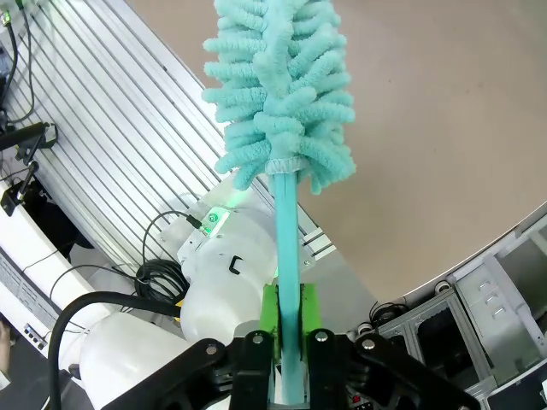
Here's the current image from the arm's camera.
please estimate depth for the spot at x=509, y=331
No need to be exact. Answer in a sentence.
Its depth is about 103 centimeters.

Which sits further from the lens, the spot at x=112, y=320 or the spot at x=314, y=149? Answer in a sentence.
The spot at x=112, y=320 is the farther one.

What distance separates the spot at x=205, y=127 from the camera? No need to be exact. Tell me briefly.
Roughly 51 centimeters.

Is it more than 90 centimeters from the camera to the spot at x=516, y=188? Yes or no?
No

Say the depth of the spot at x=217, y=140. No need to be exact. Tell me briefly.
Roughly 52 centimeters.

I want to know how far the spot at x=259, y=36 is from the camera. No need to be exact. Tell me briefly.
About 10 centimeters from the camera.

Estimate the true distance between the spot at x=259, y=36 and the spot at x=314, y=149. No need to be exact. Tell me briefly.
approx 5 centimeters

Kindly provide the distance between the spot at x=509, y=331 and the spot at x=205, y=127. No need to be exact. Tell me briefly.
Roughly 148 centimeters in a straight line.

